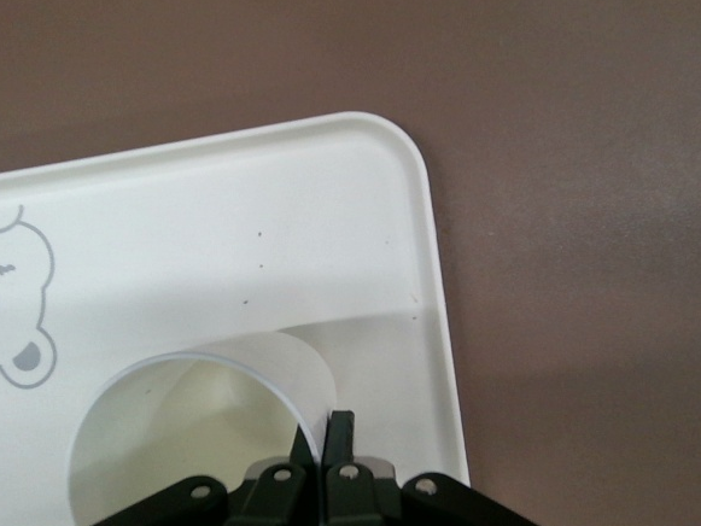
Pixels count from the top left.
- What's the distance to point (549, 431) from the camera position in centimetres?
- 20.4 centimeters
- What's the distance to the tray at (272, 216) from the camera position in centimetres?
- 21.6 centimeters
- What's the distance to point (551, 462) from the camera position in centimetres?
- 20.4 centimeters
